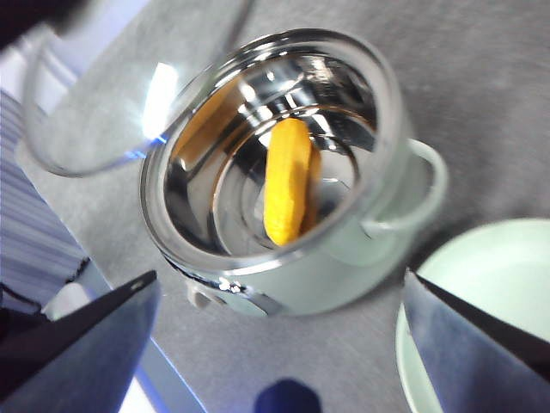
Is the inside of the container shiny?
Yes, it's shiny metal.
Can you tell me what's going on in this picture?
A gripper is over a grey surface holding a pale green pot with a shiny metal inside and a yellow, elongated item in it, next to a pale green round dish, while a clear lid appears to be held up at the left.
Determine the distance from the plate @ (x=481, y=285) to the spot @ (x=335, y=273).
0.129 metres.
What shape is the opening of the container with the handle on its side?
Its opening is round.
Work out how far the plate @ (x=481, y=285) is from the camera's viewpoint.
0.324 metres.
